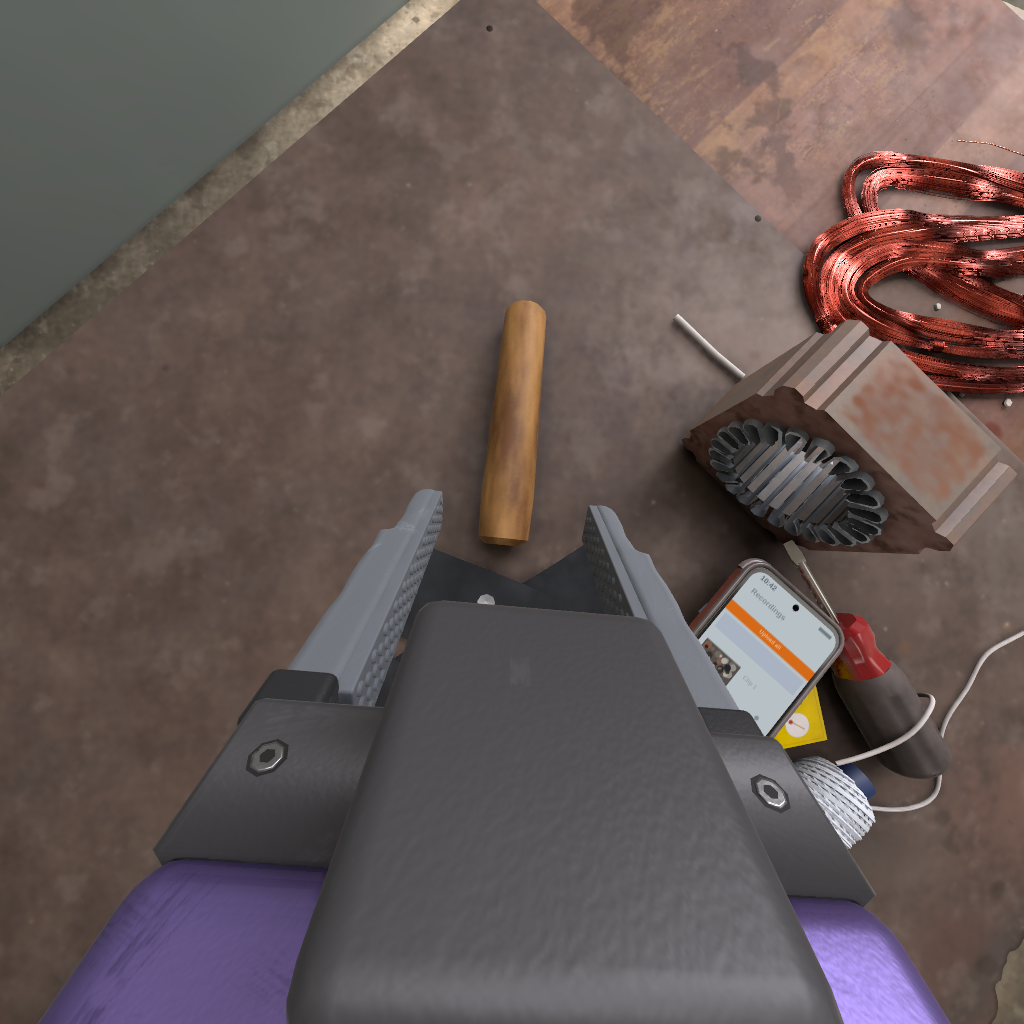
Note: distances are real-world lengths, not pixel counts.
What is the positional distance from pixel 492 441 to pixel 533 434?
2.5 cm

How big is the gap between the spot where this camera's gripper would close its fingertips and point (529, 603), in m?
0.10

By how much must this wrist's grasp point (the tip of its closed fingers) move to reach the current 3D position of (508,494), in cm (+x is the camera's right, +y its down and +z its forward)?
(-0.3, -1.2, 6.1)

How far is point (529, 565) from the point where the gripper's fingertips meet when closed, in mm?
96

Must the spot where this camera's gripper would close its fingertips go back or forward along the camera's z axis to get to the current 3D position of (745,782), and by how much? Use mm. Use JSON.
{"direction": "back", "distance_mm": 114}

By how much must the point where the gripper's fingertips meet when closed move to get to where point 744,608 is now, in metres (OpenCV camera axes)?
(0.133, 0.054, 0.057)

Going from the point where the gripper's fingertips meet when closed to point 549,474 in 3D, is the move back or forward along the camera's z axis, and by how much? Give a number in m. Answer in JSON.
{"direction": "forward", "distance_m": 0.094}

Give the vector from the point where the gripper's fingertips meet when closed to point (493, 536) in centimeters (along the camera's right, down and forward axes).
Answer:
(-1.2, 1.3, 6.1)

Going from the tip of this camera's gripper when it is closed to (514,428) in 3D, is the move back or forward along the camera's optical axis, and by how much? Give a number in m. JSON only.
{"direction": "forward", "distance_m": 0.066}

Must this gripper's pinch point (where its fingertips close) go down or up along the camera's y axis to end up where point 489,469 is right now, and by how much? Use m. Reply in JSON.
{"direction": "up", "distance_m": 0.027}

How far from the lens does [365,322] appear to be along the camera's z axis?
0.868 ft

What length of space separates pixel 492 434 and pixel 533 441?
0.084ft

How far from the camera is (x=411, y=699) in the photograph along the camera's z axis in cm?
3.6

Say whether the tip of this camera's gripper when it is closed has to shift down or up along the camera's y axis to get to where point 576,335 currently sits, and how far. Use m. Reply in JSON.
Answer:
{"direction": "up", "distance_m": 0.123}

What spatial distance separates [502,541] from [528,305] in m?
0.15

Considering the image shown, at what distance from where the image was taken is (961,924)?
0.832 feet

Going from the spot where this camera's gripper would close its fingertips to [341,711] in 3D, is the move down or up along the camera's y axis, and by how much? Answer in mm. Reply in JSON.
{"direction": "down", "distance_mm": 28}

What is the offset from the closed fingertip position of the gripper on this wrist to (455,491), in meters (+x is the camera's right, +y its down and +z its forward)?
(-0.038, -0.015, 0.091)

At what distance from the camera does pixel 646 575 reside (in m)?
0.12

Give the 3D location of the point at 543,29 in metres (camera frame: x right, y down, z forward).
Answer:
(0.023, -0.349, 0.284)
